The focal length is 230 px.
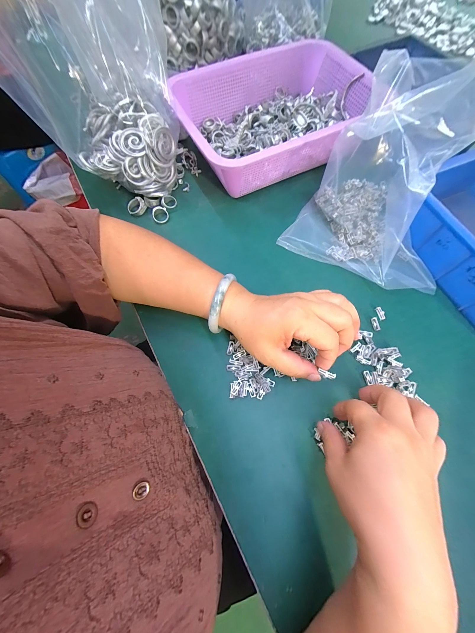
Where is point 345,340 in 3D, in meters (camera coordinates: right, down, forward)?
(0.098, 0.022, 0.209)

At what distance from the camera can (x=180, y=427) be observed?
9.31 inches

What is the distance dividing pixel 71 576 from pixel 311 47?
68.3cm

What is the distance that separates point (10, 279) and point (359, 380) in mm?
344

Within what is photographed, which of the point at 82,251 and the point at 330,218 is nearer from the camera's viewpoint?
the point at 82,251

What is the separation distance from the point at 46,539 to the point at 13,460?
0.162ft

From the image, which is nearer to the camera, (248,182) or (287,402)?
(287,402)

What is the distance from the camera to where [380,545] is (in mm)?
135

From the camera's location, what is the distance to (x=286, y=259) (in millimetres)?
331

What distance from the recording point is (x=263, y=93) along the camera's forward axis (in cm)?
40.9

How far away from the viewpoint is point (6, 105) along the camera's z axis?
1.947 ft

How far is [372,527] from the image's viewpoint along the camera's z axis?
14.2cm

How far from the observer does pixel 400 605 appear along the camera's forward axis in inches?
4.85

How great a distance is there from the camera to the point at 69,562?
13.3 centimetres

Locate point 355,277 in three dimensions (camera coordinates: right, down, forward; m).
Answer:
(0.162, -0.053, 0.314)

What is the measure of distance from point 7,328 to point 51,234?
9.0 centimetres

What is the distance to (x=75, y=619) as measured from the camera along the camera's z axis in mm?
124

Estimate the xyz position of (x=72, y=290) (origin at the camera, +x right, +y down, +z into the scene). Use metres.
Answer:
(-0.157, -0.025, 0.218)

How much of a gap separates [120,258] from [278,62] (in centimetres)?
44.4

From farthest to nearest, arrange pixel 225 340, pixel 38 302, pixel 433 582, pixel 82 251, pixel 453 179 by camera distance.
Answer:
1. pixel 453 179
2. pixel 225 340
3. pixel 82 251
4. pixel 38 302
5. pixel 433 582

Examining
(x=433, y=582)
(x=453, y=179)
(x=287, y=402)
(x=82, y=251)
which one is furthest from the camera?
(x=453, y=179)

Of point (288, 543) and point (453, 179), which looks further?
point (453, 179)

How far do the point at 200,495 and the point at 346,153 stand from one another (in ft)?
1.513
